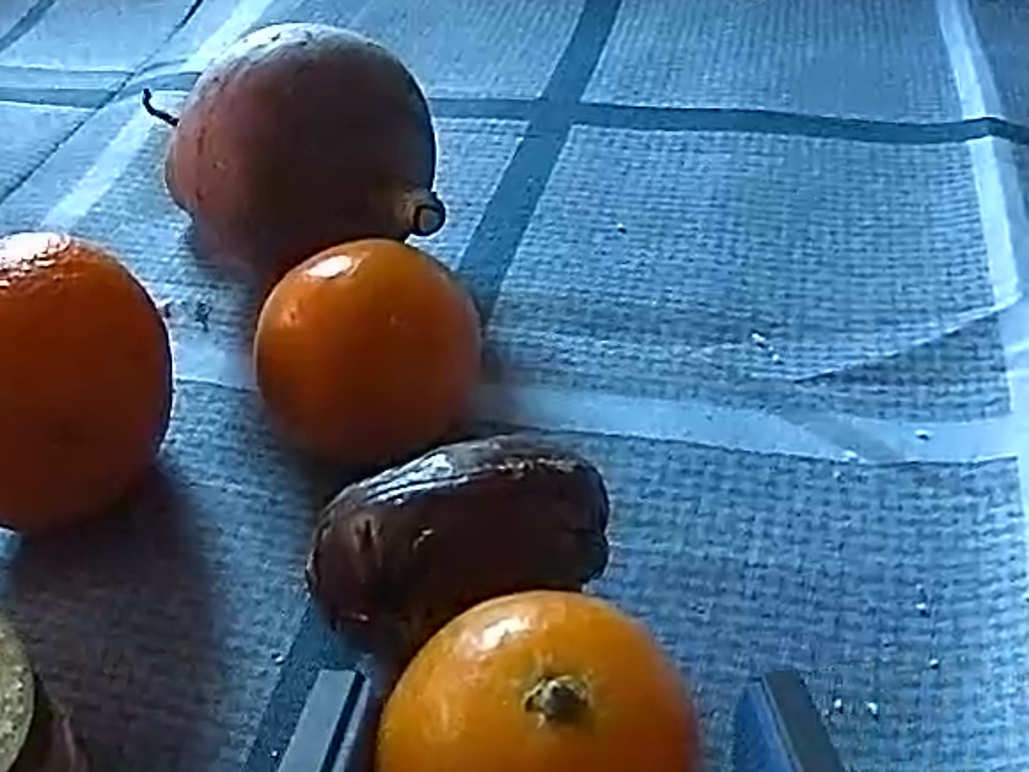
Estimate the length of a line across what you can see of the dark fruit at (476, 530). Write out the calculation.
Actual size: about 3.9 cm
Edge pixels: (311, 594), (604, 482)
Size in pixels = sqrt((604 - 311)^2 + (594 - 482)^2) = 314 px
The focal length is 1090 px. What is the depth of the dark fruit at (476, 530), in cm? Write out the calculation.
Distance from the camera = focal length * actual size / size in pixels = 1090 * 3.9 / 314 = 13.5 cm
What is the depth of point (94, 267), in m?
0.158
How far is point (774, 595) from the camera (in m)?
0.152
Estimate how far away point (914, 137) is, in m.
0.239
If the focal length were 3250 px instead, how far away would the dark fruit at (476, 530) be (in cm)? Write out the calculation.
Distance from the camera = focal length * actual size / size in pixels = 3250 * 3.9 / 314 = 40.4 cm
